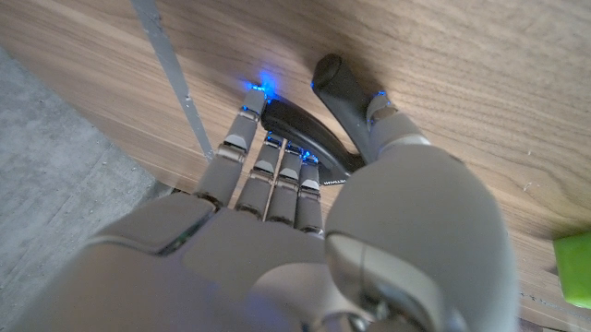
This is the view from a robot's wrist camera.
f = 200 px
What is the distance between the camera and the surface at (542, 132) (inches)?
3.3 inches

